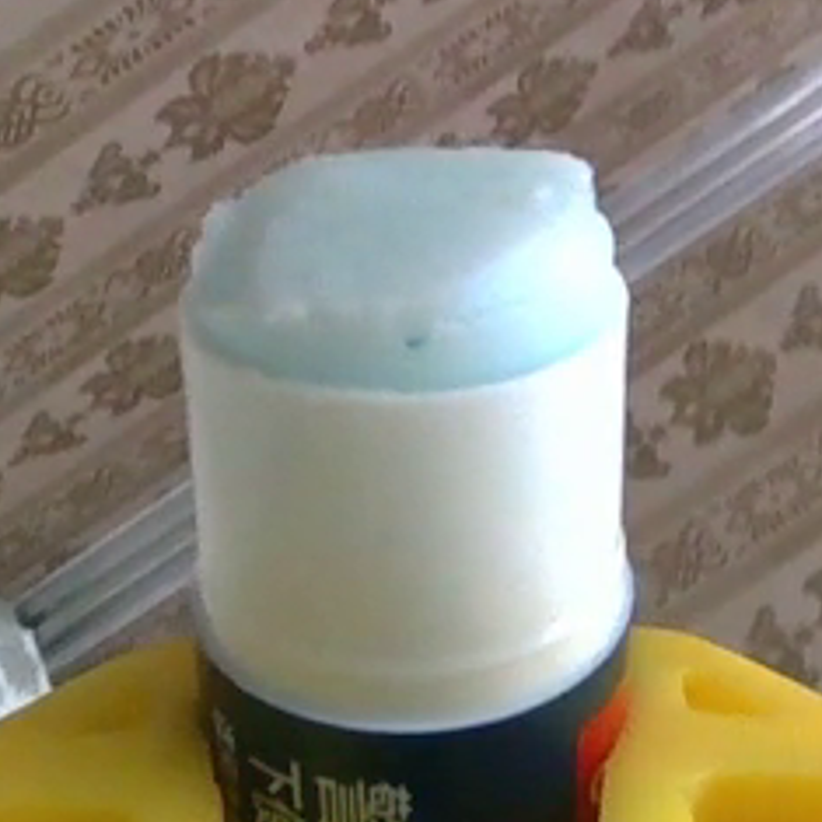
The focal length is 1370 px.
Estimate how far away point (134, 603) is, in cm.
88.1
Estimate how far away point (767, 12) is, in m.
0.81
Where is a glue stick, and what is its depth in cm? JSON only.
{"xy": [400, 320], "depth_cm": 6.5}
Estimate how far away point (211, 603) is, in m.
0.07
